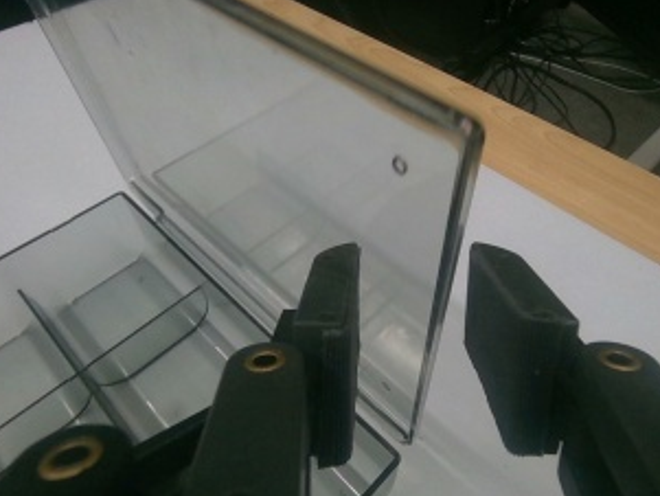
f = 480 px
Which is nearer to us in this shot, pixel (468, 457) or pixel (441, 29)? Reply in plain English.
Depth-wise, of pixel (468, 457) and pixel (441, 29), the nearer is pixel (468, 457).
Estimate how far from the lens pixel (514, 73) is. Reply in plain English.
The camera is separated from pixel (514, 73) by 63.1 inches.
Guess how far pixel (40, 415) is from the lens. Reply in plain English.
Looking through the camera, pixel (40, 415) is about 8.4 inches away.
Depth estimate for pixel (66, 134), please. Reply in plain English.
From the viewpoint of this photo, pixel (66, 134) is 13.6 inches away.
Is pixel (82, 442) farther from the camera than pixel (487, 150)?
No.
Estimate the true distance between pixel (468, 457) and pixel (82, 442). Reply in plain English.
The segment joining pixel (468, 457) and pixel (82, 442) has a length of 6.8 inches.
